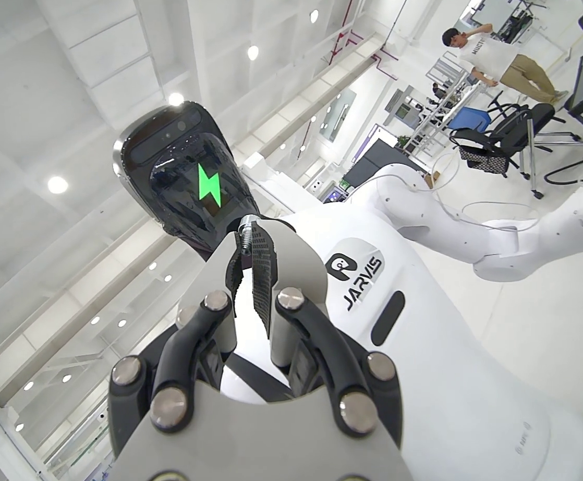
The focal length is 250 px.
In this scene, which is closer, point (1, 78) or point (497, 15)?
point (1, 78)

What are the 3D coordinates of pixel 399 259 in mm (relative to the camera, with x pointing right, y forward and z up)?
(123, 300, -23)

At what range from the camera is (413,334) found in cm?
28.8

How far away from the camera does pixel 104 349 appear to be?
4693mm

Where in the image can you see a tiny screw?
[244,232]

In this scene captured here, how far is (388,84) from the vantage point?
559.3cm

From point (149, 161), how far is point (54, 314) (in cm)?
460.1

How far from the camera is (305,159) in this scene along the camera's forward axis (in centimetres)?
642.9

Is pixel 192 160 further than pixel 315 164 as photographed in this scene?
No

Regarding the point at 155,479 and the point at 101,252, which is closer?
the point at 155,479

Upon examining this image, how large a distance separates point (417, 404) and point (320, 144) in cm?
675.1

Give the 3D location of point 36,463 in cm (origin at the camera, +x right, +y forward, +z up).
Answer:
(-375.9, 299.4, -332.8)

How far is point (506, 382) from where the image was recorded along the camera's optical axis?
1.058 feet

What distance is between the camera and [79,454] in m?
3.70

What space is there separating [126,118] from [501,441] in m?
3.90

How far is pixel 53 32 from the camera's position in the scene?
1.86 m

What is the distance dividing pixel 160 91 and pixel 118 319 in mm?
4205

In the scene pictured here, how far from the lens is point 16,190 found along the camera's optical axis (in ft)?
7.83
